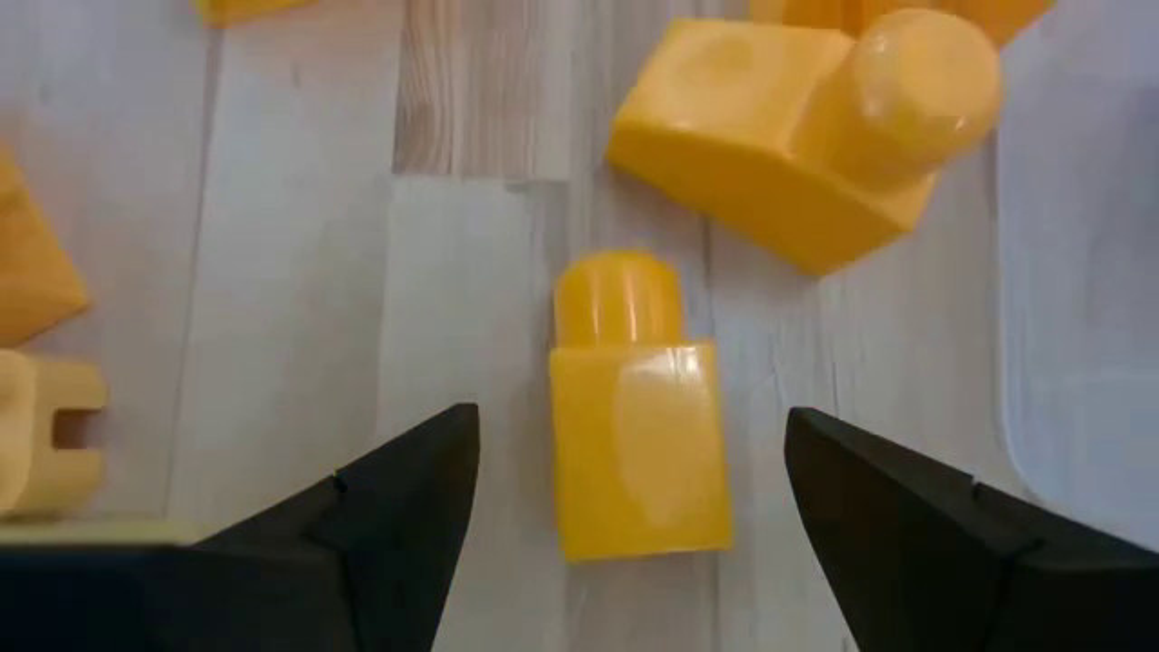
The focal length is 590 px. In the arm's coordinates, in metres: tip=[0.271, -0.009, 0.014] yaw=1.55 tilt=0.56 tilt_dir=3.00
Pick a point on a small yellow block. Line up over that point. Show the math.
Small yellow block: at (638, 426)
Spot straight below the gripper: (638, 430)
Offset right in the image ≈ 0.000 m
Offset up in the image ≈ 0.000 m
Image right, in the arm's axes = (cos(yaw), sin(yaw)) = (cos(1.55), sin(1.55)) = (0.021, 1.000)
Image up, in the arm's axes = (-sin(yaw), cos(yaw)) = (-1.000, 0.021)
Move = offset right × image right + offset up × image up = 0.000 × (0.021, 1.000) + 0.000 × (-1.000, 0.021) = (0.000, 0.000) m
Target = tip + move = (0.271, -0.009) + (0.000, 0.000) = (0.271, -0.009) m
Length of the move = √(0.000² + 0.000²) = 0.000 m
Lined up already (within 0.02 m)? 0.000 < 0.02, so yes
